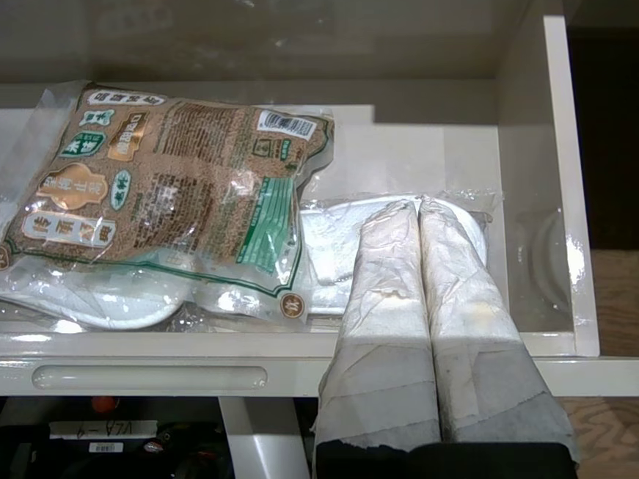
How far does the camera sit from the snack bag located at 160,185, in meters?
That's 0.436 m.
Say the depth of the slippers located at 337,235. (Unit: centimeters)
The depth is 42.5 cm.
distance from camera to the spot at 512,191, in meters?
0.418 m from the camera.
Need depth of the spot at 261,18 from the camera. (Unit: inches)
It's about 16.1 in away.
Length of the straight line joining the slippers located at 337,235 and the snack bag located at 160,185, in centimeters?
Just about 16.1 cm.
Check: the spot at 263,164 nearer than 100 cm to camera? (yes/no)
yes
